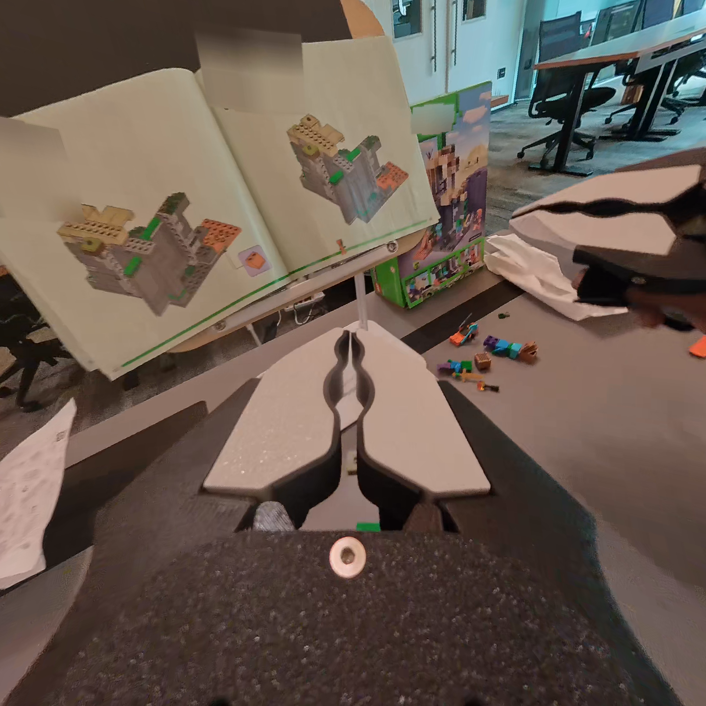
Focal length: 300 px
Of the point at (289, 538) and the point at (20, 252), the one nearer the lens is the point at (289, 538).
Taking depth into account, the point at (20, 252) and the point at (541, 77) are 3819 millimeters apart.
In this image, the depth of the point at (644, 82) is roughly 2725 millimeters.
